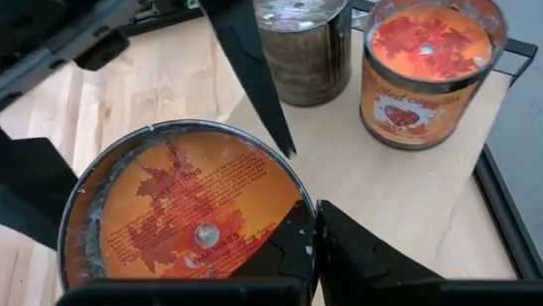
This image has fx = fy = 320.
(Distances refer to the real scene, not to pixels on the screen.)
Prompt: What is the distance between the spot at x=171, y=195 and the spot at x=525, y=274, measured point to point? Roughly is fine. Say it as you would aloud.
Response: fourteen inches

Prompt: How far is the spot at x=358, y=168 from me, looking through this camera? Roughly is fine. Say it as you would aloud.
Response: ten inches

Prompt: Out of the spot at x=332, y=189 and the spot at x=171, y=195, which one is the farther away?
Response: the spot at x=332, y=189

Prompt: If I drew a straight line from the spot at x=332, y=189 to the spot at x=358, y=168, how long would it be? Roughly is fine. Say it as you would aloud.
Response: one inch

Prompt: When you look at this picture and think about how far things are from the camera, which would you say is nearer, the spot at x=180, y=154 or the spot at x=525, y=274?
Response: the spot at x=180, y=154

